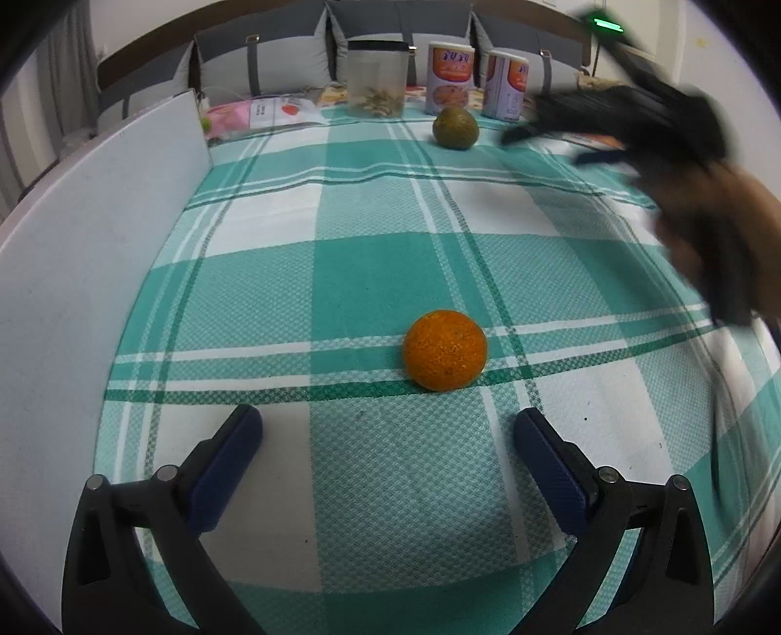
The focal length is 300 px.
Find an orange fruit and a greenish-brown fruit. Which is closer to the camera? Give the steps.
Orange fruit: pixel (445, 349), depth ≈ 10.5 cm
Greenish-brown fruit: pixel (455, 127), depth ≈ 24.9 cm
Comparison: 10.5 < 24.9
Closer to the camera: orange fruit
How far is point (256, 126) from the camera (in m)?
0.306
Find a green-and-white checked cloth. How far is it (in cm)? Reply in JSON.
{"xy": [371, 254], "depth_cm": 16.6}
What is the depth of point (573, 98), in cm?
11.2
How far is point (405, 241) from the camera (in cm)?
17.3
